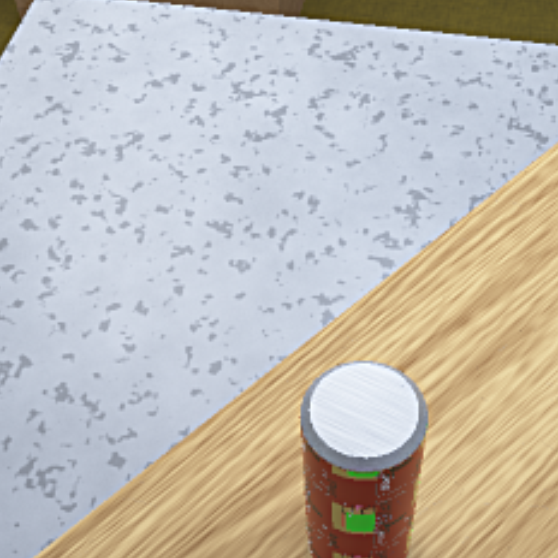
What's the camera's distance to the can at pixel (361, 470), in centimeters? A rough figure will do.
39 centimeters.
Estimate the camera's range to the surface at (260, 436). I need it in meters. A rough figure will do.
0.55 meters.
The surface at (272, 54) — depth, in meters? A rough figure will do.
0.75 meters.
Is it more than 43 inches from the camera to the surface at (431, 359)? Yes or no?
No.
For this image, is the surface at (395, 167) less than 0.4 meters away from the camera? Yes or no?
No.
